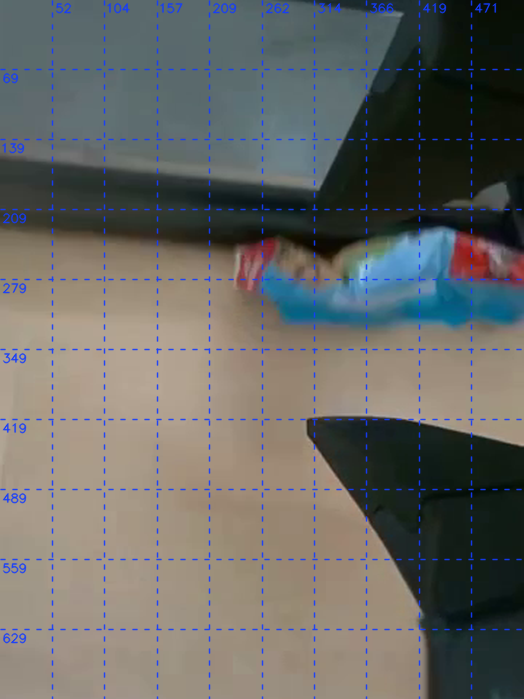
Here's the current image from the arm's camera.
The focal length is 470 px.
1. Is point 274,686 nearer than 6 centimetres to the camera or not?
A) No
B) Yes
A) No
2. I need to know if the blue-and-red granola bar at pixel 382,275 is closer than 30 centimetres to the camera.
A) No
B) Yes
B) Yes
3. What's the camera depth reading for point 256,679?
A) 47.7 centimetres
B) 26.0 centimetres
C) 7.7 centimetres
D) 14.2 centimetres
D) 14.2 centimetres
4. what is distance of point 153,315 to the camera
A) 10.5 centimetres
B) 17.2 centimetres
B) 17.2 centimetres
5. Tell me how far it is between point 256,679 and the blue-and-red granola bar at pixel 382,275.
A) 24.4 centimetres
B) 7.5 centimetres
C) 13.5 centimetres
C) 13.5 centimetres
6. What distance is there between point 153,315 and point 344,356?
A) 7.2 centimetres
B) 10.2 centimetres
A) 7.2 centimetres
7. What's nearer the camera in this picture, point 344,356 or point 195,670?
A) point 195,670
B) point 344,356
A) point 195,670
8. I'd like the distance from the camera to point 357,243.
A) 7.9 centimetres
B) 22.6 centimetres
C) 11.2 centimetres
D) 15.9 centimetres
D) 15.9 centimetres
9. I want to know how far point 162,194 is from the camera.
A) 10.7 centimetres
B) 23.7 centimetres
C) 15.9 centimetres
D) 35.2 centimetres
C) 15.9 centimetres
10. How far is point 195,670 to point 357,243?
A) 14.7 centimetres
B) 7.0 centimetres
A) 14.7 centimetres
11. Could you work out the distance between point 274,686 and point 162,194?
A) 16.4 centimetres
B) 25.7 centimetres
A) 16.4 centimetres
